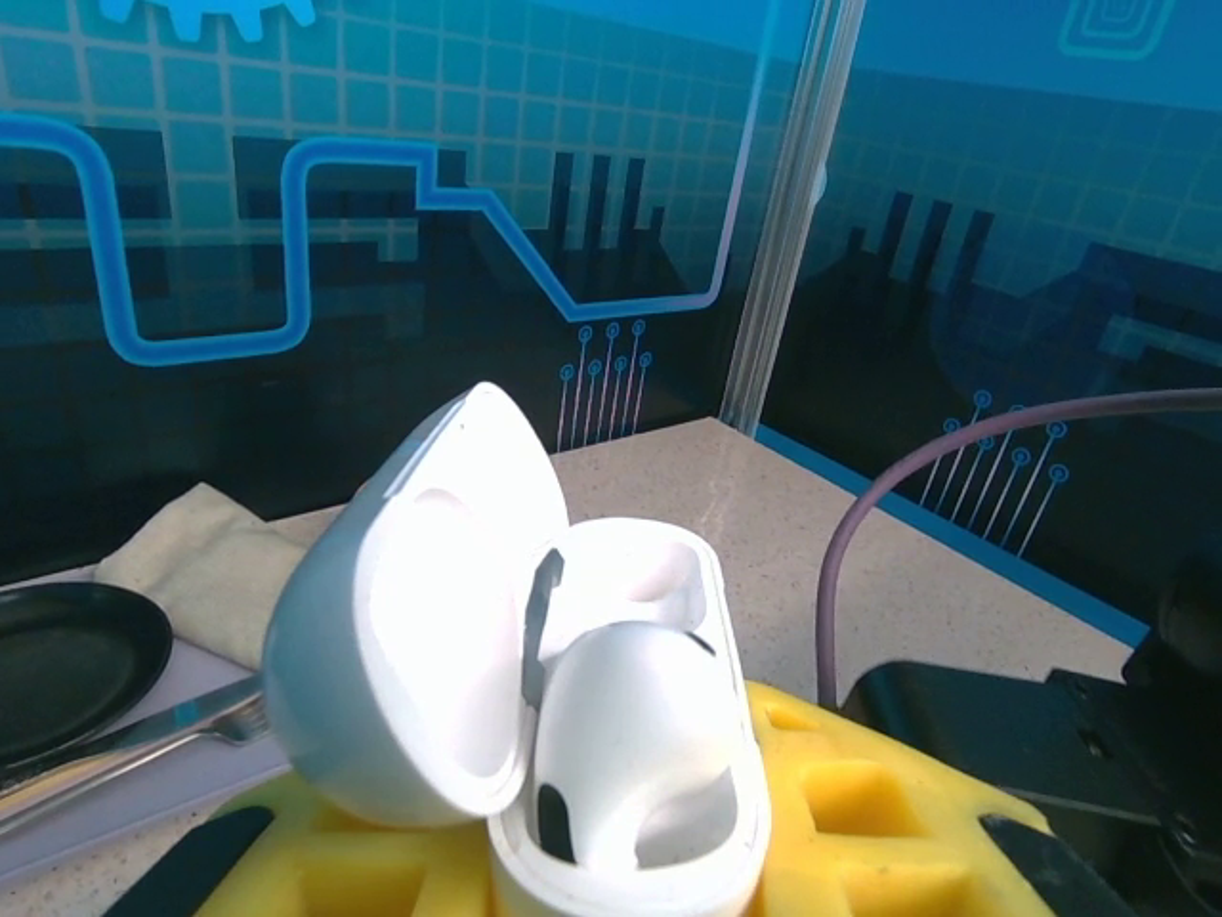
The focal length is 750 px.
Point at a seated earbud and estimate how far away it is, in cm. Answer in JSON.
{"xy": [638, 715], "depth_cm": 5.9}
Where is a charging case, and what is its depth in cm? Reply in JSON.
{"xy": [409, 650], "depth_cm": 5.5}
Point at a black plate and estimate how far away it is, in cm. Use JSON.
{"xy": [83, 644], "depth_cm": 44.1}
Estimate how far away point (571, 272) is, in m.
0.71
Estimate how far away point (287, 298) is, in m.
0.54
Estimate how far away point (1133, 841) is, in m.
0.14
